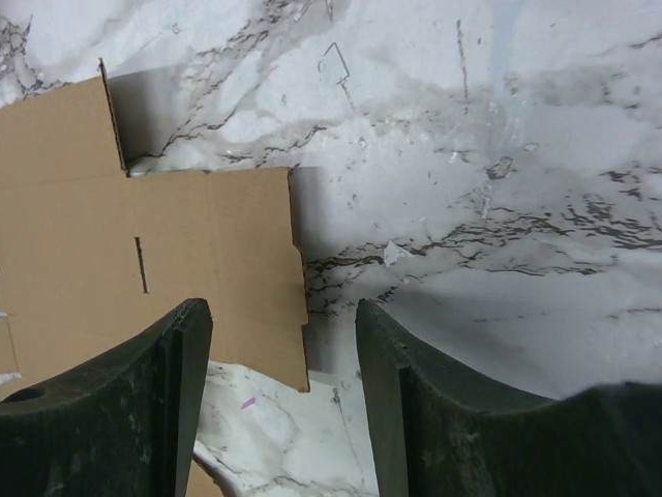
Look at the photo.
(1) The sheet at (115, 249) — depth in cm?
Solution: 22.8cm
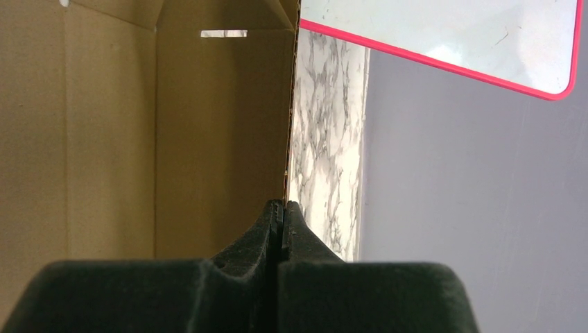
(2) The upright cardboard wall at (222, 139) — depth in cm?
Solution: 18.2cm
